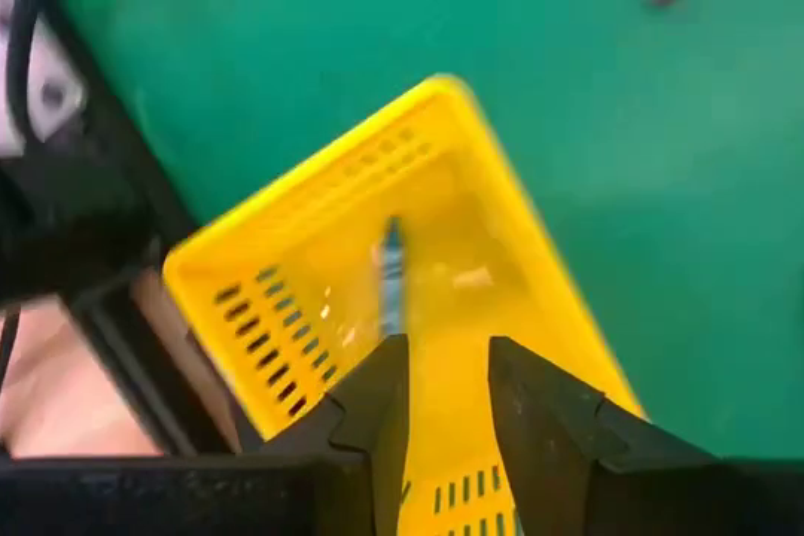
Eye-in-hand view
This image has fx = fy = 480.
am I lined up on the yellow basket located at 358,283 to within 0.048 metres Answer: yes
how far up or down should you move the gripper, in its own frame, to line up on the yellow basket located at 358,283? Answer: down: 0.02 metres
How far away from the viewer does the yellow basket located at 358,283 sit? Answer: about 0.21 metres
